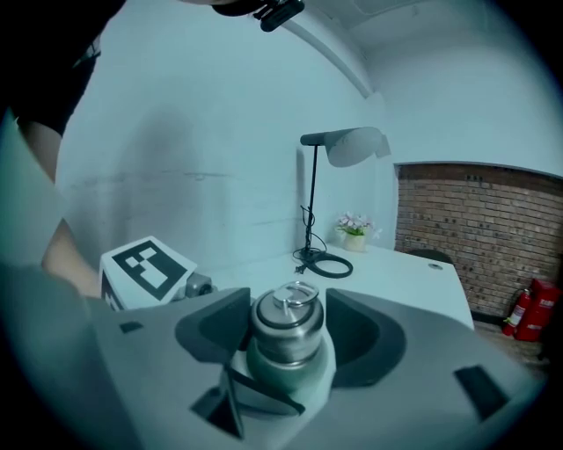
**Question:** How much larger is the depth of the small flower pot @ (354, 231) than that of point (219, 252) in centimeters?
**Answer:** 17.6 cm

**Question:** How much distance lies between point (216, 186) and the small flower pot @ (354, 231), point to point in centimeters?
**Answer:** 57.0 cm

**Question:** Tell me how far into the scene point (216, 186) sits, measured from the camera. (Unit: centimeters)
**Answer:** 35.8 cm

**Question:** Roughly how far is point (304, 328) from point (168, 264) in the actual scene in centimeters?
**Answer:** 12.9 cm

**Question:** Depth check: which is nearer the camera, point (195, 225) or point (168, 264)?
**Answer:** point (168, 264)

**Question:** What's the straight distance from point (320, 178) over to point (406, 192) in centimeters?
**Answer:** 124.9 cm

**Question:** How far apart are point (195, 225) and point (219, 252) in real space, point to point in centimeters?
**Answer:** 11.0 cm

